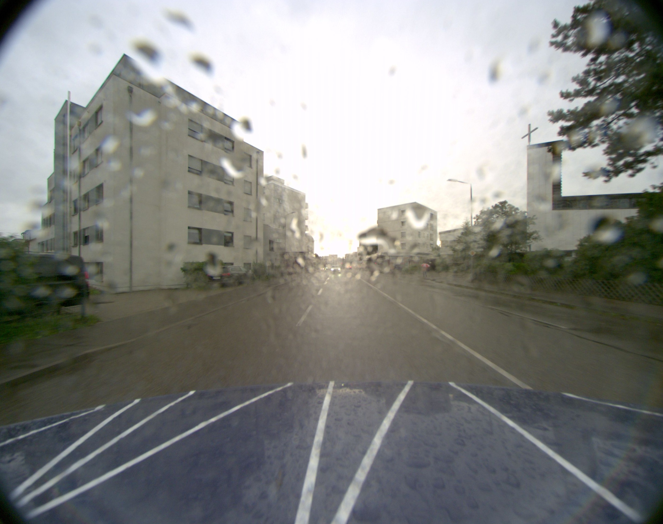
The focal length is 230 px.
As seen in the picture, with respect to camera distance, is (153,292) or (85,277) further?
(153,292)

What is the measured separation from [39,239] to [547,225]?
248 feet

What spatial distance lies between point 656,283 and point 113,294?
2688 cm

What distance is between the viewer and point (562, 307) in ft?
30.1

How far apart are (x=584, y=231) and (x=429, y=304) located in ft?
111

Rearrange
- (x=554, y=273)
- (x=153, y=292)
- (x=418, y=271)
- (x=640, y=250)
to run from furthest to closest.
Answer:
(x=418, y=271) > (x=153, y=292) > (x=554, y=273) > (x=640, y=250)

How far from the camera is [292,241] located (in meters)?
51.6

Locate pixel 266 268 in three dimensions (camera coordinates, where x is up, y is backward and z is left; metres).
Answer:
(-0.39, -22.37, 6.36)

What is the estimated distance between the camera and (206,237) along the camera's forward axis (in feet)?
63.7

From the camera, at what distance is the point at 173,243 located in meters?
17.4

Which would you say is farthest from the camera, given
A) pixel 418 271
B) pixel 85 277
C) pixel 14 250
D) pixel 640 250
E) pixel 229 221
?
pixel 418 271

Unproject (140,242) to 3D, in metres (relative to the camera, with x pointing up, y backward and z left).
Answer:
(1.56, -16.52, 13.68)

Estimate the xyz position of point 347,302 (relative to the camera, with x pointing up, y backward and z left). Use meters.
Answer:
(-1.59, -9.75, -0.63)

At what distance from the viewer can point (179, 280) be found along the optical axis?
1776 cm

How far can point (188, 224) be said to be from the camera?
59.8 feet

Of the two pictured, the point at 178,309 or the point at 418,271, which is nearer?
the point at 178,309

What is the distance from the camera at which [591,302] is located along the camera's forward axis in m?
9.66

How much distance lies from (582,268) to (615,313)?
4172mm

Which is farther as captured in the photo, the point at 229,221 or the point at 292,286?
the point at 229,221

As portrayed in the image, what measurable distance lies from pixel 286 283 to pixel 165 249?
9033mm

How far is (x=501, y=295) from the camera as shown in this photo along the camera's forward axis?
12620mm

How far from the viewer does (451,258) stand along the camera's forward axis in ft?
137

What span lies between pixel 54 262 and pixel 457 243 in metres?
43.8
